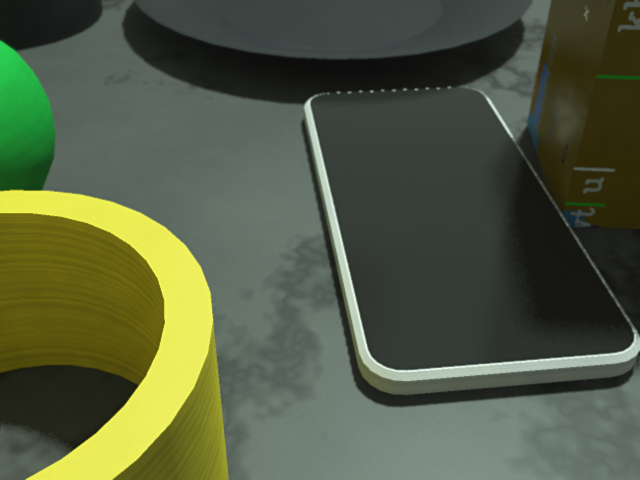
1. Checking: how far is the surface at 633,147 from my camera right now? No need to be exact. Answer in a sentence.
From where the picture was taken, the surface at 633,147 is about 0.23m away.
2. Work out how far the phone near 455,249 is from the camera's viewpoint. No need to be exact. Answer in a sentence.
From where the picture was taken, the phone near 455,249 is about 0.23m away.
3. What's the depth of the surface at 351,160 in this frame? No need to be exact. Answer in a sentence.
The distance between the camera and the surface at 351,160 comes out to 0.26m.
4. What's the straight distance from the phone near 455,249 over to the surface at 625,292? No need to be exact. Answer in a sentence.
Taking depth into account, the phone near 455,249 and the surface at 625,292 are 0.05m apart.
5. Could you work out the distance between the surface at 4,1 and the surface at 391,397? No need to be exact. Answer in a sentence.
The direct distance between the surface at 4,1 and the surface at 391,397 works out to 0.26m.
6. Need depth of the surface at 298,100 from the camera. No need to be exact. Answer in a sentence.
From the lens, the surface at 298,100 is about 0.32m away.
